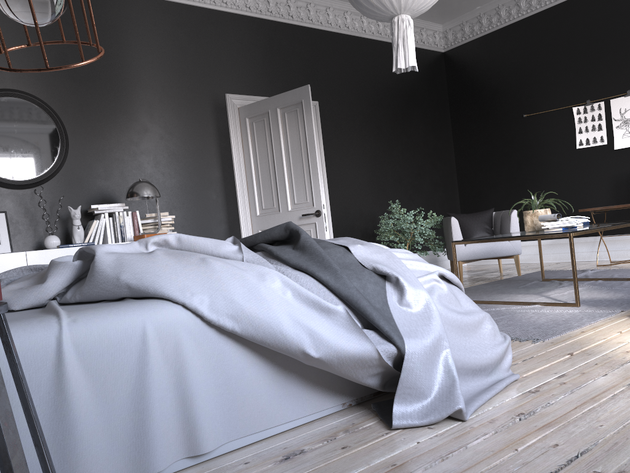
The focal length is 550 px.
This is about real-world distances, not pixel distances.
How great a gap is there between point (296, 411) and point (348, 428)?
0.22 meters

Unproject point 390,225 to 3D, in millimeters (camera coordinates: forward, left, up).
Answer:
(7268, -1012, 297)

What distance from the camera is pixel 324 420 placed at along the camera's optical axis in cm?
219

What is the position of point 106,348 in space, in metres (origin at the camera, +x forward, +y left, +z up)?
(1.71, 0.65, -0.32)

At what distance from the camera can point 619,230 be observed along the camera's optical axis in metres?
7.10

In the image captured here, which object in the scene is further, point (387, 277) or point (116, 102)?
point (116, 102)

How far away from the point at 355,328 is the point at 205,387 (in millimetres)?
576

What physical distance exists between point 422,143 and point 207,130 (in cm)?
371

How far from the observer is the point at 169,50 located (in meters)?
6.02

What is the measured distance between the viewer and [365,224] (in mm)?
7694

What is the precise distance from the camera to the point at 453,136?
8.98 metres

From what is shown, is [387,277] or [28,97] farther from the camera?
[28,97]

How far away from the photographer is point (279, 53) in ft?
22.8

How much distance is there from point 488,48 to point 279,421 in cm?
776

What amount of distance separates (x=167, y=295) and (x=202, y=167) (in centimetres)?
452

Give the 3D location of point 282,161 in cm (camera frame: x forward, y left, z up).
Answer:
(617, 37, 97)

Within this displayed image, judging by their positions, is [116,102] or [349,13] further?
[349,13]

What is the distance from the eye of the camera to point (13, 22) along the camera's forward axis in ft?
16.7

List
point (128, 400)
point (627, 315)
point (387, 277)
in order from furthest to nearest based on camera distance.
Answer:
point (627, 315) → point (387, 277) → point (128, 400)

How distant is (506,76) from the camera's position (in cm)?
814

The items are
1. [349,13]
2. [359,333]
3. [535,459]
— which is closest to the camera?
[535,459]

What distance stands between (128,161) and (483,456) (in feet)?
16.2

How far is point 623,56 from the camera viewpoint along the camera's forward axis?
6856 millimetres
